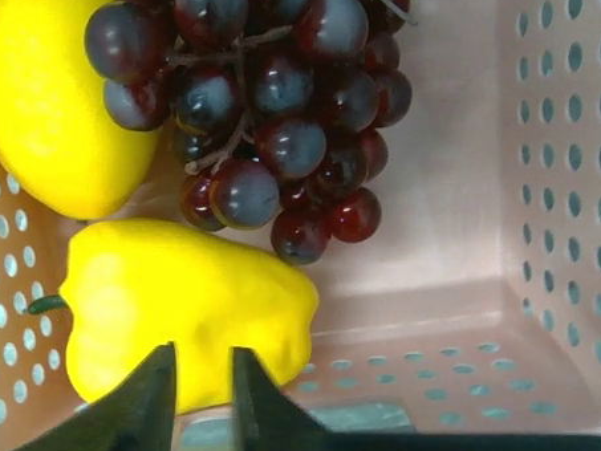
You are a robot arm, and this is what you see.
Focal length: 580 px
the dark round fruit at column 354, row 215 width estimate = 1.9 cm
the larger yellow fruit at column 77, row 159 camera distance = 18.6 cm
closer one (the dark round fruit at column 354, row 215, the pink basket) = The dark round fruit
